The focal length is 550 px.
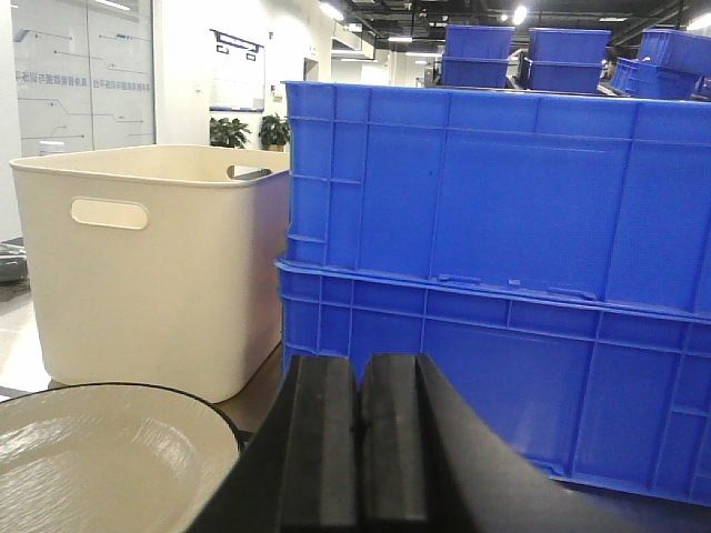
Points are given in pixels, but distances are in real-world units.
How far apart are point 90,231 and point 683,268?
1.668 feet

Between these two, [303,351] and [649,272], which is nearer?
[649,272]

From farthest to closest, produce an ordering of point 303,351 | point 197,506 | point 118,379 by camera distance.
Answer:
point 118,379 > point 303,351 > point 197,506

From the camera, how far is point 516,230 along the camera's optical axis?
0.448 metres

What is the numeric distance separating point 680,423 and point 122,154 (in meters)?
0.685

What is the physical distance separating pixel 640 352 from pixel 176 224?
41.0 cm

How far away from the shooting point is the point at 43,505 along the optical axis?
1.156 ft

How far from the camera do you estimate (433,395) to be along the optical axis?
9.6cm

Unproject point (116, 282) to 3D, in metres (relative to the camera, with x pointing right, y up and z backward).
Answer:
(-0.230, -0.034, -0.528)

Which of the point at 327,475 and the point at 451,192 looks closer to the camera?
the point at 327,475

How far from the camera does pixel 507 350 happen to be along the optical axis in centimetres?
46.9

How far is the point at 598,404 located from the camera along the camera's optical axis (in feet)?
1.516

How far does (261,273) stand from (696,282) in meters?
0.389

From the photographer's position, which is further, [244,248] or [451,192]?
[244,248]

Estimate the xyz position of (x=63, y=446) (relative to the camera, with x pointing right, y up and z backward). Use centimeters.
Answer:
(-21.5, -14.8, -40.5)

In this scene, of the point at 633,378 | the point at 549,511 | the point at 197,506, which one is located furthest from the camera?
the point at 633,378

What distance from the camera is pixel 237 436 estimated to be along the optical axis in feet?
1.280

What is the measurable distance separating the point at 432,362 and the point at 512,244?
36.1cm

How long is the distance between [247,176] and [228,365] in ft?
1.187

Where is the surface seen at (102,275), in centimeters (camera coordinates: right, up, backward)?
(-24.3, -2.8, -52.9)

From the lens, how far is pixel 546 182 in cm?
43.5

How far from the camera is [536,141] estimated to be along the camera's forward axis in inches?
16.94

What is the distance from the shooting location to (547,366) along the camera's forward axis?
1.524 feet
